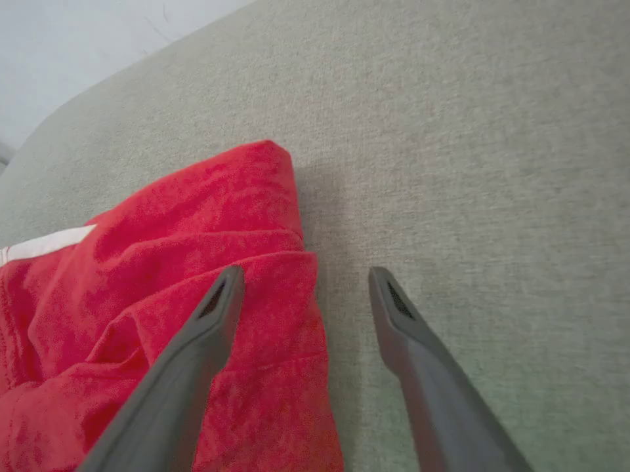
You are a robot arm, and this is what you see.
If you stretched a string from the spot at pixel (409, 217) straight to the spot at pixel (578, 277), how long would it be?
Straight line: 2.3 inches.

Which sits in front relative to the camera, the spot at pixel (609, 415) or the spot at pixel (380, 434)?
That would be the spot at pixel (609, 415).

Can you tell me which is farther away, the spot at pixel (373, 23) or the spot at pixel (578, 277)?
The spot at pixel (373, 23), it's more distant.

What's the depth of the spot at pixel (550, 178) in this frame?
Looks like 4.7 inches.

